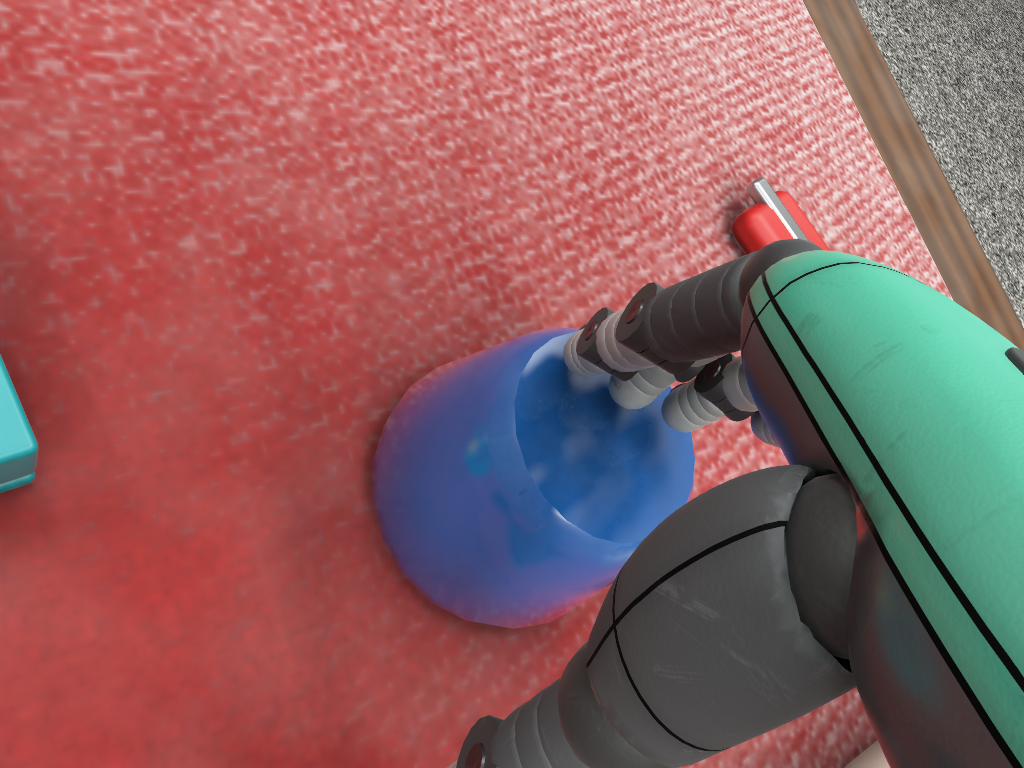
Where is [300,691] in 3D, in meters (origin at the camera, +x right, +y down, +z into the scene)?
(-0.061, 0.088, 0.231)

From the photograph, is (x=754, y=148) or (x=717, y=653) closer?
(x=717, y=653)

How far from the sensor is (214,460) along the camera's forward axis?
0.242 m

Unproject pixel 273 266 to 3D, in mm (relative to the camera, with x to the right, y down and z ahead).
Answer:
(-82, -40, 275)

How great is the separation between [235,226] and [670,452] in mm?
163

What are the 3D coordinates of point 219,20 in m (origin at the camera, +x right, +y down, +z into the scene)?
(-0.110, -0.136, 0.300)

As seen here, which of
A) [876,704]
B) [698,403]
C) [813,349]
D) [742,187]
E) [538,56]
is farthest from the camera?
[742,187]

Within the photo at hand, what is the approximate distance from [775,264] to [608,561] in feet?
0.377

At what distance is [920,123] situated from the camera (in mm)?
2615

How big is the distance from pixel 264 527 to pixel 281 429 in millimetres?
32

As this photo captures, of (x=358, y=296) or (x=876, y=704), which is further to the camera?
(x=358, y=296)

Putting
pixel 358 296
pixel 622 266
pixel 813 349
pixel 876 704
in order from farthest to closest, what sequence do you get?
pixel 622 266 > pixel 358 296 > pixel 813 349 > pixel 876 704

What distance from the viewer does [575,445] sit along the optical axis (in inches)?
8.80

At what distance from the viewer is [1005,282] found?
2512 mm

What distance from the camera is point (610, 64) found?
0.415m

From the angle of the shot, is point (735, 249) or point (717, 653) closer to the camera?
point (717, 653)

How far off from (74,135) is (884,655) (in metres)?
0.271

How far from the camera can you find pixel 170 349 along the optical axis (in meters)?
0.247

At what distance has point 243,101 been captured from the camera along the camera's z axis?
293 mm

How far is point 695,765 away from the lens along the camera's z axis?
28.9 cm

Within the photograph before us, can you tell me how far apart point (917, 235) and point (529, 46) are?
0.956ft

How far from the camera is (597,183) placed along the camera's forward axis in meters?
0.376

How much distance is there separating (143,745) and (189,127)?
0.196 metres
